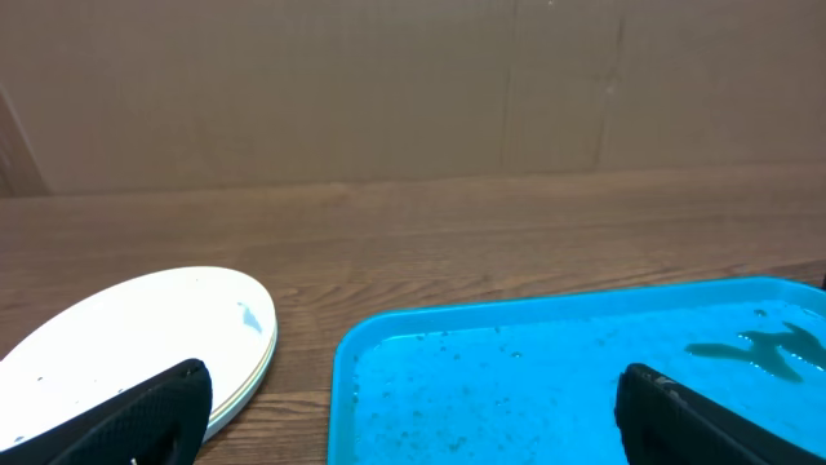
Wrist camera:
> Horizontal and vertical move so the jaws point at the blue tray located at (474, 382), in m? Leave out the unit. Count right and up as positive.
[0.041, -0.149]
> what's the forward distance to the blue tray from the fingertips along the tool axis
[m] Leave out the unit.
0.145
